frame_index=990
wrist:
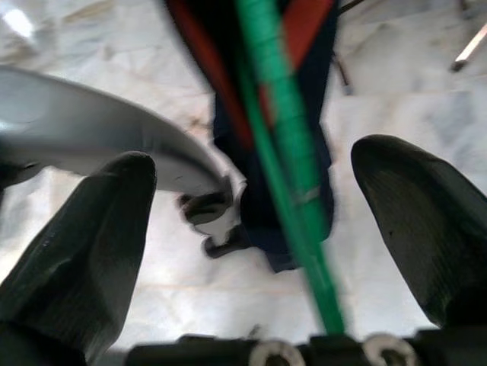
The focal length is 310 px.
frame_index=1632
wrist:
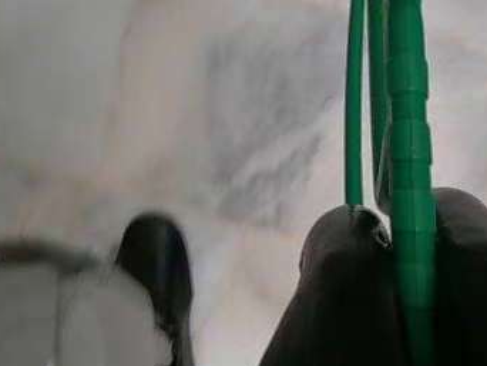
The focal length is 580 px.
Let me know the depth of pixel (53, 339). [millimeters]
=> 250 millimetres.
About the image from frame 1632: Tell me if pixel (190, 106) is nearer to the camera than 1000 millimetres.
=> Yes.
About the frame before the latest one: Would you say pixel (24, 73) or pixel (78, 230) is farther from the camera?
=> Pixel (24, 73).
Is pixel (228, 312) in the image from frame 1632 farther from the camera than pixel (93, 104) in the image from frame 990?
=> Yes.
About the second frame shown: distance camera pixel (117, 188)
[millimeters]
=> 619 millimetres.
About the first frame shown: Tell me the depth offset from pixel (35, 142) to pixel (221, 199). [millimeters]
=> 215 millimetres.
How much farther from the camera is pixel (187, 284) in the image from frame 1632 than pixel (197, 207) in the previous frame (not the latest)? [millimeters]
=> 153 millimetres.
